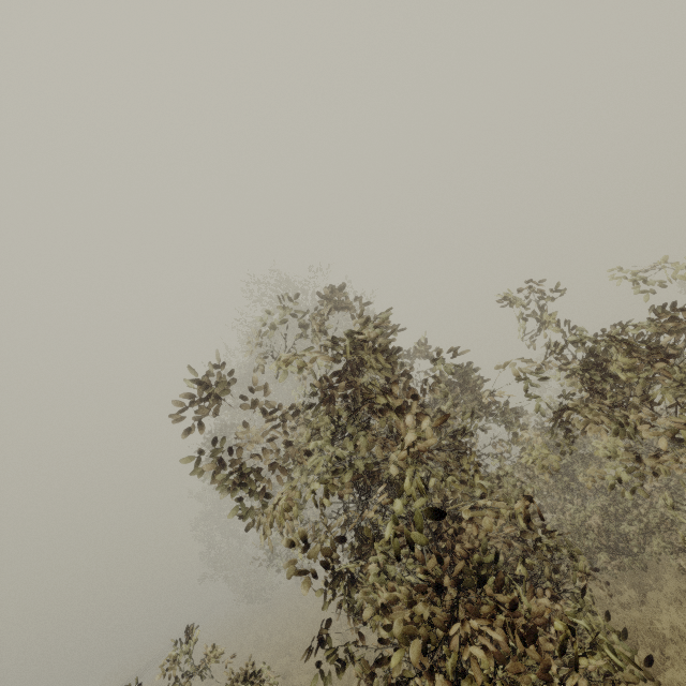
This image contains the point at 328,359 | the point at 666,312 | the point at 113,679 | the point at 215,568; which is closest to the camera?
the point at 328,359

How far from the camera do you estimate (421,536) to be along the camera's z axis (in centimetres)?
216

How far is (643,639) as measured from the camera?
6594mm

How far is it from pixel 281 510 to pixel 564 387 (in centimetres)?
2702

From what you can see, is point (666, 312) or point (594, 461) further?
point (594, 461)

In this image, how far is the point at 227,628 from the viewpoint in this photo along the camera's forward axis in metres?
31.7

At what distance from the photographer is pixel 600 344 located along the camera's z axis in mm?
4297

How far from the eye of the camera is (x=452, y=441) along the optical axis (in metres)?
4.54

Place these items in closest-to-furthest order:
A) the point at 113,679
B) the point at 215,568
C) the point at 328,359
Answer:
1. the point at 328,359
2. the point at 215,568
3. the point at 113,679

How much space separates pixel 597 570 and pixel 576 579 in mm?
2176

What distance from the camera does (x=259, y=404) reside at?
434cm

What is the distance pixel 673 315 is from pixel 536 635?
361cm

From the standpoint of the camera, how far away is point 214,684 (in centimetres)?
1692

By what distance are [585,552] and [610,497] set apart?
4.80ft

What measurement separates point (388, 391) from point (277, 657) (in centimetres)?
1846

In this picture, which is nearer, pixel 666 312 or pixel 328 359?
pixel 328 359

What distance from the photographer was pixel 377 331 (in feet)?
11.4

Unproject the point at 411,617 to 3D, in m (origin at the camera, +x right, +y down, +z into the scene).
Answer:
(0.67, 2.71, 3.38)

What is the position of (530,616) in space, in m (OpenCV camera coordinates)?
(1.82, 2.66, 3.33)

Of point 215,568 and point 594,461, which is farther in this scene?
point 215,568

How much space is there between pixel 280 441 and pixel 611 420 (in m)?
16.7
